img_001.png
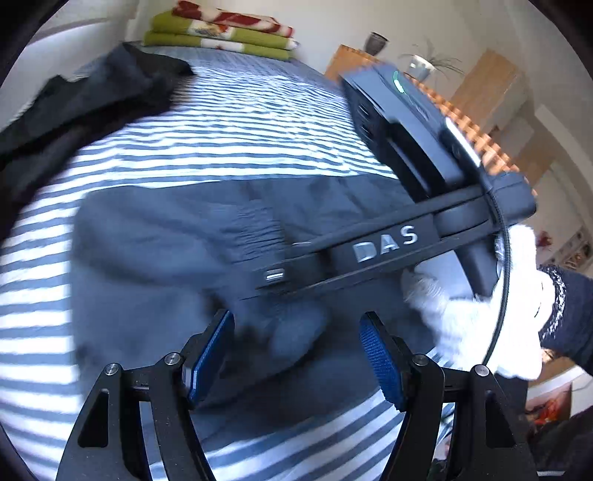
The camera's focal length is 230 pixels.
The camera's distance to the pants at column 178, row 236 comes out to 16.4 centimetres.
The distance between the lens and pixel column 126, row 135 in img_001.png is 19.3 centimetres.
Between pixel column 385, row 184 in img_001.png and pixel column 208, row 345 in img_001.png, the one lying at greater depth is pixel column 385, row 184 in img_001.png.
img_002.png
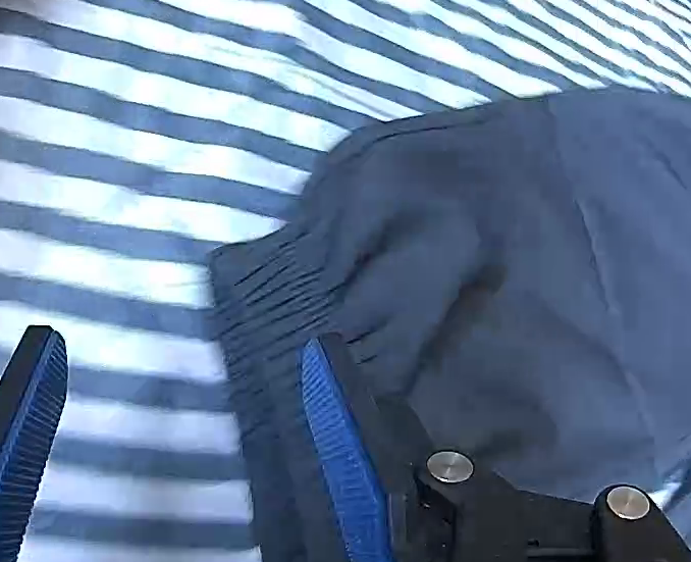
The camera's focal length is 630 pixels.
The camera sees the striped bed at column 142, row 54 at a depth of 19.4 centimetres.
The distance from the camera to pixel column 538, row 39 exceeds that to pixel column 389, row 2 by 6.3 centimetres.
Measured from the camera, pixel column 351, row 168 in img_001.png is 34.7 centimetres away.
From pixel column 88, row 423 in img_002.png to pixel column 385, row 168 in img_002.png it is 13.2 centimetres.
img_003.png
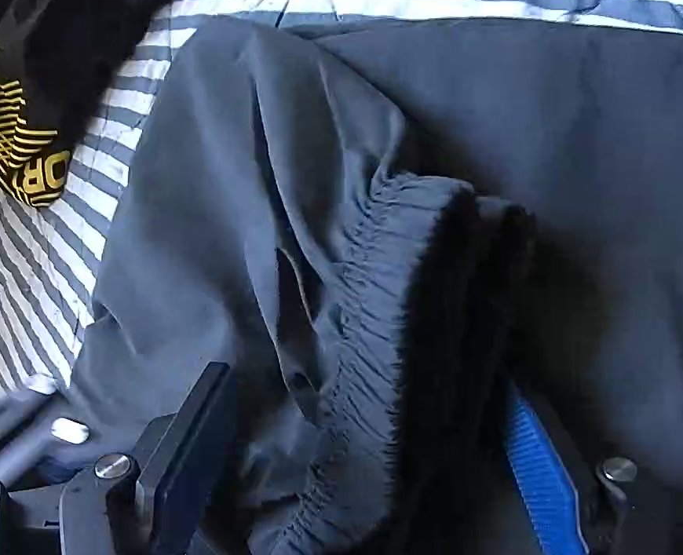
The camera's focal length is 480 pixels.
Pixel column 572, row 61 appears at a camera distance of 11.4 centimetres.
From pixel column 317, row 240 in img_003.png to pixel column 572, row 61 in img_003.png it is 8.6 centimetres.
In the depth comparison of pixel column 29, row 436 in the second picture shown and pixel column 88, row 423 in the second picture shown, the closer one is pixel column 29, row 436 in the second picture shown.
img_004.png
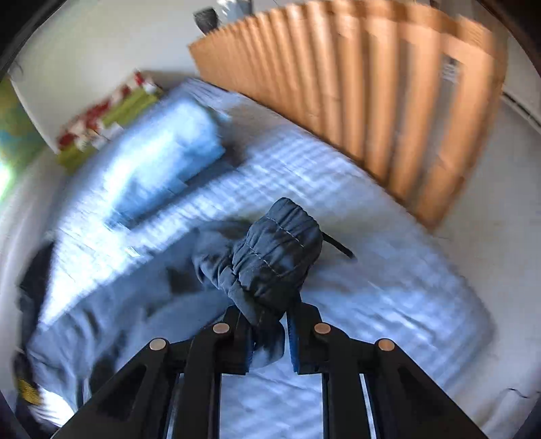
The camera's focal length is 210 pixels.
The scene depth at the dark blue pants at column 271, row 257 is 10.0 centimetres.
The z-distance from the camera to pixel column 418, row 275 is 19.9 centimetres.
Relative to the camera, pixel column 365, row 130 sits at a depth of 27.5 centimetres.
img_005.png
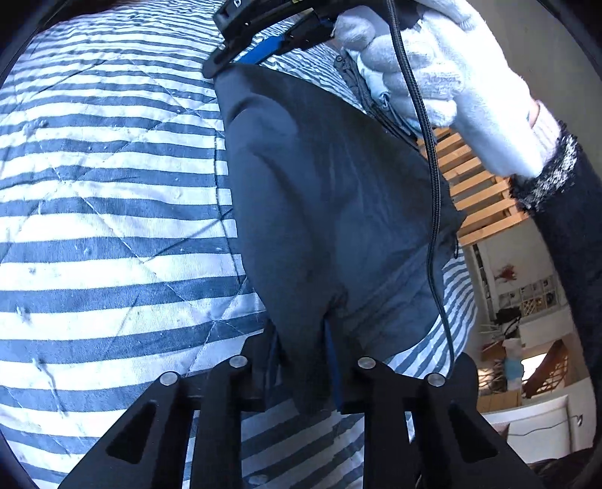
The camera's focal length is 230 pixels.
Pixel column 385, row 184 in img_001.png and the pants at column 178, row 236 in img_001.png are 34.3 centimetres apart.
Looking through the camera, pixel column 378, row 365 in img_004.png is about 5.3 centimetres away.
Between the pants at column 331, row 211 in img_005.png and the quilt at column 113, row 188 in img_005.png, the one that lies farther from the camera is the pants.
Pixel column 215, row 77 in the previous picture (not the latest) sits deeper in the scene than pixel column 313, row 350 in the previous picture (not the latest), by 70.9 centimetres.
